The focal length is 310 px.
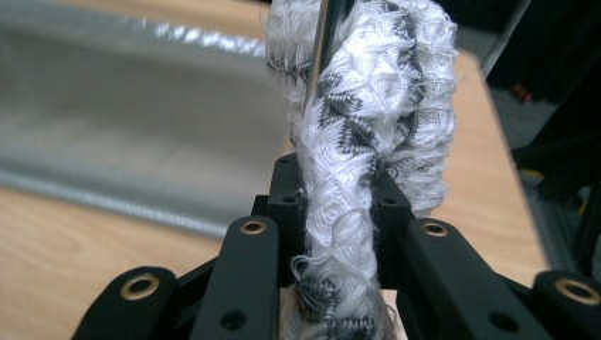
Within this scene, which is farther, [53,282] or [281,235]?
[53,282]

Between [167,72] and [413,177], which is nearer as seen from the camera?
[413,177]

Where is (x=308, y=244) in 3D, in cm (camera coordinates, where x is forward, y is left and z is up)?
(7.8, -0.2, -1.9)

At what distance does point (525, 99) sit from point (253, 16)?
1.898m

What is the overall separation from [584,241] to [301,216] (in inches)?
51.42

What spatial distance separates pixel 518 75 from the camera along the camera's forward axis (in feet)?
5.693

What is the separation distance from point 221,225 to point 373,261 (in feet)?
0.449

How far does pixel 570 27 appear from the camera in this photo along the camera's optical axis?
1.513 metres

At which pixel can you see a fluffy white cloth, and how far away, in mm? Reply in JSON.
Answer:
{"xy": [367, 128], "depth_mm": 81}

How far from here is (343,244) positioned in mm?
73

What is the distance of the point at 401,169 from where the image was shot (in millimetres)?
107

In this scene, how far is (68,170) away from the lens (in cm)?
20.9

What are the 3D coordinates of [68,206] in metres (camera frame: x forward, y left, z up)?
(0.189, 0.143, -0.022)

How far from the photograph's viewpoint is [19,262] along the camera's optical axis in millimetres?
161

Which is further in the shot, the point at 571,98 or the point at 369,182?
the point at 571,98

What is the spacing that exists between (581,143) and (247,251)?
4.492 feet

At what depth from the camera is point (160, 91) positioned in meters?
0.291

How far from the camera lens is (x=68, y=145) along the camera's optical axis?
22.6 centimetres
